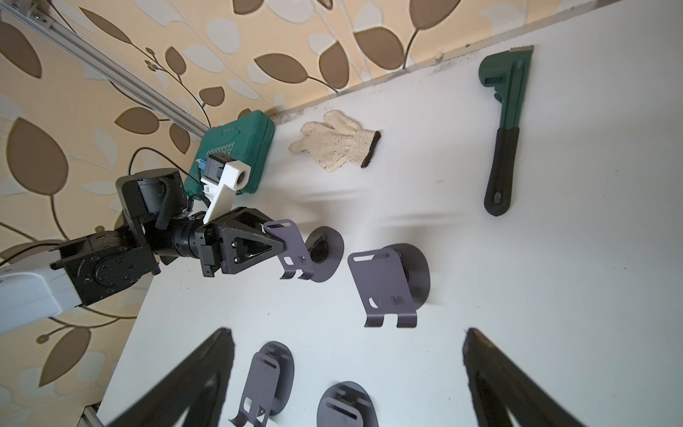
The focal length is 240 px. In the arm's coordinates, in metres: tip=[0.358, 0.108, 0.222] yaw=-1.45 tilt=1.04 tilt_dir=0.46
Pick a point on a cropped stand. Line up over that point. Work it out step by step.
Cropped stand: pixel (271, 371)
Going straight down, the gripper lands at: (445, 345)
Error right in the picture ≈ -0.237 m
Error up in the picture ≈ -0.033 m
Picture right, in the arm's axes = (cos(yaw), sin(yaw)) = (cos(-1.45), sin(-1.45)) = (0.121, -0.993)
Picture up, in the arm's axes = (-sin(yaw), cos(yaw)) = (0.993, 0.121)
Move = error right × picture right + error up × picture up = -0.237 × (0.121, -0.993) + (-0.033) × (0.993, 0.121) = (-0.061, 0.231) m
Target = tip + move = (0.358, 0.108) + (-0.061, 0.231) = (0.297, 0.339) m
Distance to move = √((-0.061)² + 0.231²) = 0.239 m
Lined up before the move (within 0.02 m)? 0.239 ≥ 0.02, so no
